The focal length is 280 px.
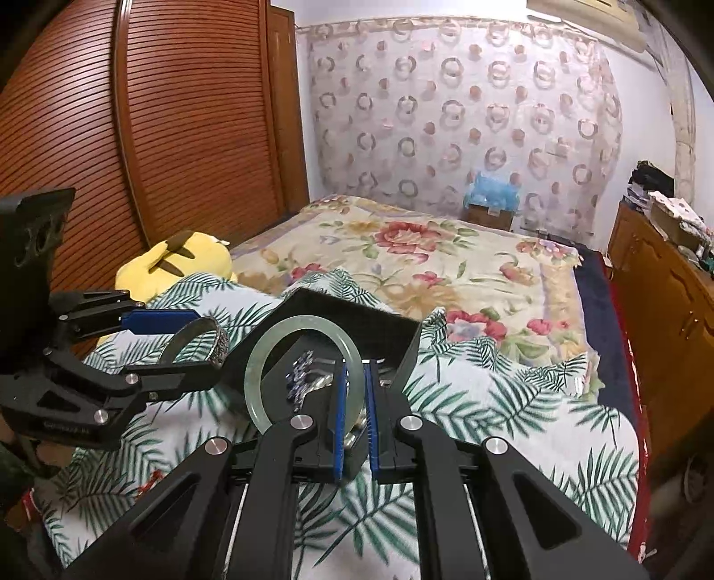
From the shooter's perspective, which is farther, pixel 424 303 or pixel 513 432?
pixel 424 303

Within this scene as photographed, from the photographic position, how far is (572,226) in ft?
4.666

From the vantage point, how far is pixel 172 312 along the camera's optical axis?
0.527 ft

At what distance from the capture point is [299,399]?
0.746ft

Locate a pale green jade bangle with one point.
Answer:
[255,379]

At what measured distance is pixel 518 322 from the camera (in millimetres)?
665

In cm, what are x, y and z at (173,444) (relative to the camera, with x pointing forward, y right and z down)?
(19.1, -17.1, 13.5)

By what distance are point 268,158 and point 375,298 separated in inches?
35.42

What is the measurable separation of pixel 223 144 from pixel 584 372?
138.5 cm

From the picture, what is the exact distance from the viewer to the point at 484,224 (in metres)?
1.566

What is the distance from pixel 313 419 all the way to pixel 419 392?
0.567ft

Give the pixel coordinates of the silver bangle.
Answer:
[220, 344]

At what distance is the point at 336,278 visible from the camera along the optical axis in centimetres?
77.9

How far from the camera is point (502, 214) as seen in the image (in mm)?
1494

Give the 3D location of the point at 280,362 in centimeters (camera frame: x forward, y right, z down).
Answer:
(26.6, -7.6, 6.1)

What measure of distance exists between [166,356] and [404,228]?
1125 millimetres

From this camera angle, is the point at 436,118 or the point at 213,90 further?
the point at 436,118

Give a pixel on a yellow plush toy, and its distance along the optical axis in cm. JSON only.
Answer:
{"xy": [179, 263], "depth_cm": 62.4}

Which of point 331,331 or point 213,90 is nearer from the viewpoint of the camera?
point 331,331

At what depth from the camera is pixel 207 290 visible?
383mm
